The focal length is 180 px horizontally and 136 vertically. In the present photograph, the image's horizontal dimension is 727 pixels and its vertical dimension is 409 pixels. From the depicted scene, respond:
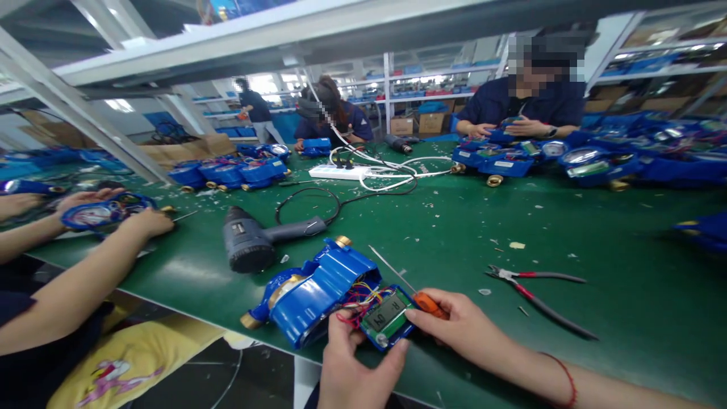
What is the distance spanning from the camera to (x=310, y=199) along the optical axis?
567mm

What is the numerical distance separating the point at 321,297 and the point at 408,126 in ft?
15.38

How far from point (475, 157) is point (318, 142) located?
28.62 inches

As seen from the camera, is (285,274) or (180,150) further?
(180,150)

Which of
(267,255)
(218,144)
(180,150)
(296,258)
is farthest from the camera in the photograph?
(218,144)

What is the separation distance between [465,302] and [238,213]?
1.619 feet

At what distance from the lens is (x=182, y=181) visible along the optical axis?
0.70 meters

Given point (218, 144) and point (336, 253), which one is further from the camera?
point (218, 144)

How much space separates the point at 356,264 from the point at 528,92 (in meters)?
1.16

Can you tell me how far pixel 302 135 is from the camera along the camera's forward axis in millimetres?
1203

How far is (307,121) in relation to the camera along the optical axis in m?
1.13

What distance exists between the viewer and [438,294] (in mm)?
216

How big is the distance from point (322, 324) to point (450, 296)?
0.15 metres

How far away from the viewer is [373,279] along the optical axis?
29.1 centimetres

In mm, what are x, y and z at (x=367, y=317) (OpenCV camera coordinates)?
(1, 166, 203)

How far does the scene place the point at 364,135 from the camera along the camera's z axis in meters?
1.14

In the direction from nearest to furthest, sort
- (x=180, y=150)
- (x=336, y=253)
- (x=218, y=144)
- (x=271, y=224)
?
(x=336, y=253)
(x=271, y=224)
(x=180, y=150)
(x=218, y=144)

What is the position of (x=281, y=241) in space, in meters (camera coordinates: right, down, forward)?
(-0.184, 0.100, 0.389)

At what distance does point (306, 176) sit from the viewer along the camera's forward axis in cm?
75.4

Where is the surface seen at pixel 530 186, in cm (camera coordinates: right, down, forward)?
(47.5, -7.7, 52.9)

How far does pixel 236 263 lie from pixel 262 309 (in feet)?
0.36

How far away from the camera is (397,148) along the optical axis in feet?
2.95

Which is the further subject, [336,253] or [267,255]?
[267,255]
